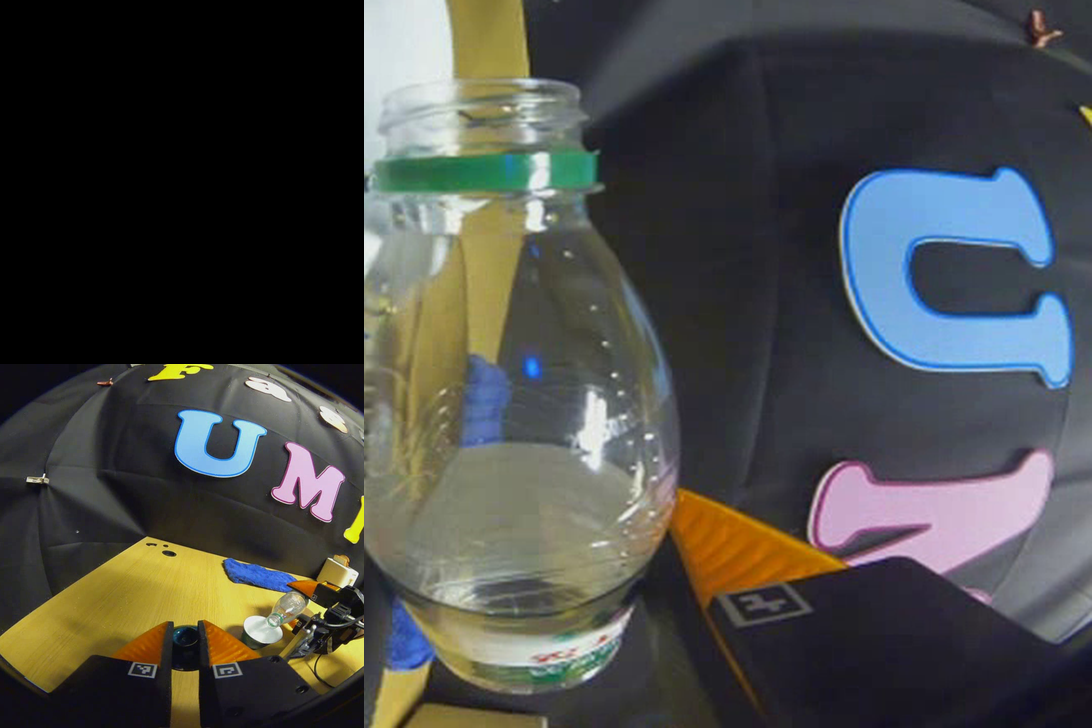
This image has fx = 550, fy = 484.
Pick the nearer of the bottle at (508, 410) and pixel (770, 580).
bottle at (508, 410)
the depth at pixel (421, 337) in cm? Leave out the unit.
7.2
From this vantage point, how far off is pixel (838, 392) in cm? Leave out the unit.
61.7
